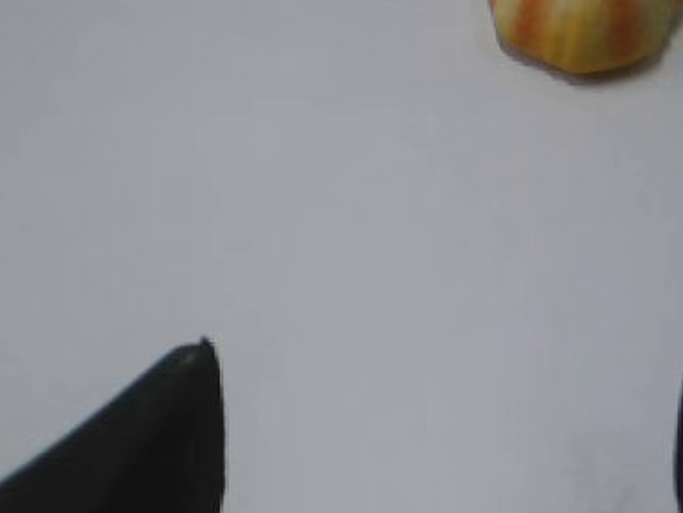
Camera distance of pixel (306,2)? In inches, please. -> About 19.4 in.
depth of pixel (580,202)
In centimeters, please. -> About 38.6 cm.
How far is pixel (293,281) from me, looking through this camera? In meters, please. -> About 0.392 m.
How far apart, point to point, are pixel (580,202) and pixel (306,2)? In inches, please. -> About 8.0 in.
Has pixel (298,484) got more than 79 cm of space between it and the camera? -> No.
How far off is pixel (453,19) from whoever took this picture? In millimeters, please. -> About 464 mm.
